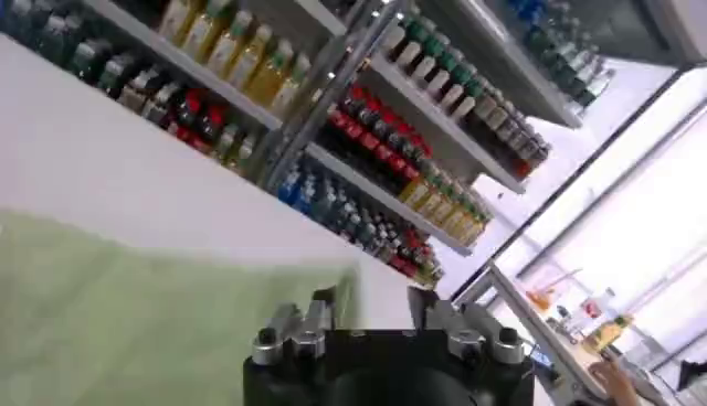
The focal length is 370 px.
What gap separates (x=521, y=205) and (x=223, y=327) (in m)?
2.48

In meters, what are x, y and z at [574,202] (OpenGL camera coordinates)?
(1.534, 0.037, -2.521)

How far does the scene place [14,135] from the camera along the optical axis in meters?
0.30

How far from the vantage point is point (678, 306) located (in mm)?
2610

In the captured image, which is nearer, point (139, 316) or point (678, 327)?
point (139, 316)

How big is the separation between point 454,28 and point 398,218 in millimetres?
834

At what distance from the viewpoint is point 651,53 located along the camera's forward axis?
138.8 cm

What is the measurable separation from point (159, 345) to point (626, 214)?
3.11 m

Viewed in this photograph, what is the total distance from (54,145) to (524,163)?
5.176 feet

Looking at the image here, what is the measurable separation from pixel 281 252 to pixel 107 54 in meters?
1.07

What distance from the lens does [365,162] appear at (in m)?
1.37

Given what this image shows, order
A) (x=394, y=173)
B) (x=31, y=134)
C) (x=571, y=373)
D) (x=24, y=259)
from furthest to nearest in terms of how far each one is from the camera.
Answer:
(x=394, y=173) > (x=571, y=373) > (x=31, y=134) > (x=24, y=259)

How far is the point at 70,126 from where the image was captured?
359 mm

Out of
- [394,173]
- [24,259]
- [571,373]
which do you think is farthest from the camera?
[394,173]

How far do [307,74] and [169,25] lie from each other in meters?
0.41

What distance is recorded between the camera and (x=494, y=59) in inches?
58.66

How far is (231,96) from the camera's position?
1126mm

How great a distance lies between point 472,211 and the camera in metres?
1.55

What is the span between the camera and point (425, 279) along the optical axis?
1.64 meters

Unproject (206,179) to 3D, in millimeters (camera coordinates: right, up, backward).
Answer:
(-186, 36, -455)

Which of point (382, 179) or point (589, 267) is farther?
point (589, 267)

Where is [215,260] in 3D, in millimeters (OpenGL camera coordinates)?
(-134, -51, -351)
